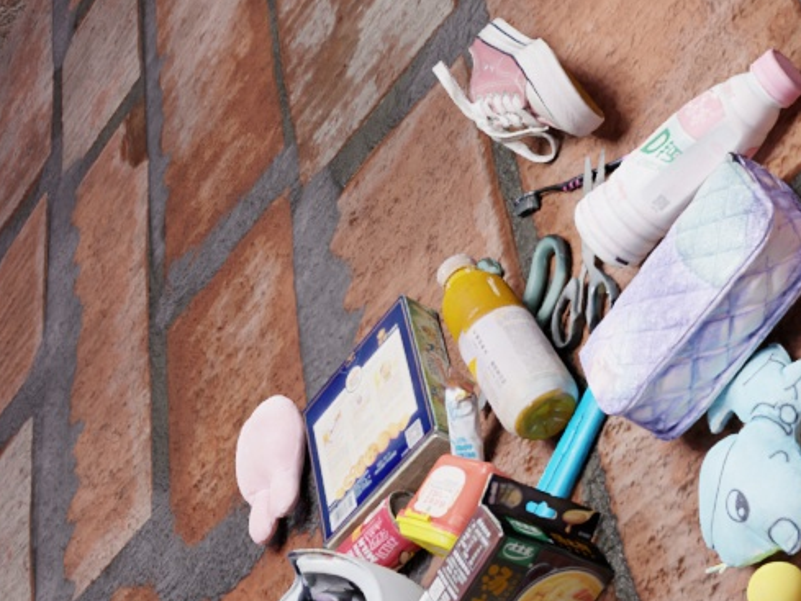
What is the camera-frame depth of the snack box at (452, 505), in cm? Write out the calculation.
Edge pixels: (474, 459), (418, 545)
Actual span parallel to the image plane ≈ 8.5 cm
Apparent span = √((474 − 418)² + (545 − 459)²) = 103 px
Focal length ≈ 1500 px
Distance = focal length × actual span ÷ apparent span = 1500 × 8.5 ÷ 103 = 123.8 cm
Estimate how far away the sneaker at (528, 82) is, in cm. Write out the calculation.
Edge pixels: (490, 20), (584, 137)
Actual span parallel to the image plane ≈ 13.2 cm
Apparent span = √((584 − 490)² + (137 − 20)²) = 150 px
Distance = focal length × actual span ÷ apparent span = 1500 × 13.2 ÷ 150 = 132.0 cm
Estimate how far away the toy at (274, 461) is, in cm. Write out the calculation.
Edge pixels: (278, 394), (259, 545)
Actual span parallel to the image plane ≈ 15.8 cm
Apparent span = √((278 − 259)² + (545 − 394)²) = 152 px
Distance = focal length × actual span ÷ apparent span = 1500 × 15.8 ÷ 152 = 155.9 cm
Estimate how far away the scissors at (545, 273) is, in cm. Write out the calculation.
Edge pixels: (566, 248), (499, 418)
Actual span parallel to the image plane ≈ 16.0 cm
Apparent span = √((566 − 499)² + (418 − 248)²) = 183 px
Distance = focal length × actual span ÷ apparent span = 1500 × 16.0 ÷ 183 = 131.1 cm
